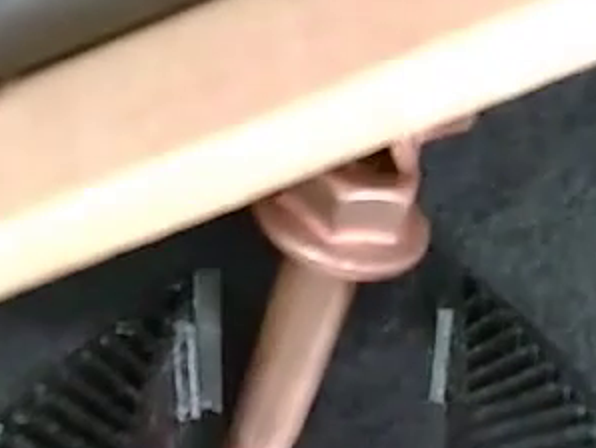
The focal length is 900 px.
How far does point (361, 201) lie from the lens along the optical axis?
0.295 feet

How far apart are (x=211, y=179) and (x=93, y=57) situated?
3.0 cm

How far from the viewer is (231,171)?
0.06 meters

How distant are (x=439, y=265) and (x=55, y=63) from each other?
0.167 ft

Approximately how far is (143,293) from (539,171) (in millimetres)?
51

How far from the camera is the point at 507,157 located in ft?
0.33

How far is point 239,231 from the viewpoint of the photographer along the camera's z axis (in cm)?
11.5

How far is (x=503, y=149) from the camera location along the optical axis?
0.328 ft

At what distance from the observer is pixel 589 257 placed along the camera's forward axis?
0.11m

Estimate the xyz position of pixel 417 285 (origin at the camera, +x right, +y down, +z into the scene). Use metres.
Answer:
(0.015, 0.008, 0.113)

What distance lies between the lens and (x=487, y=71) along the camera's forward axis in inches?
2.38

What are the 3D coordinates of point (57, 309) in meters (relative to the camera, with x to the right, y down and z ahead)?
(-0.030, 0.011, 0.114)

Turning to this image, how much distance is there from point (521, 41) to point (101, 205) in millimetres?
32

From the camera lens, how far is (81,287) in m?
0.11

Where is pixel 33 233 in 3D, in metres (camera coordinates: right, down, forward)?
(-0.020, 0.001, 0.067)

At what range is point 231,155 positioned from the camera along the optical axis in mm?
64

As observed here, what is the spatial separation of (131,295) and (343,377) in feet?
0.10
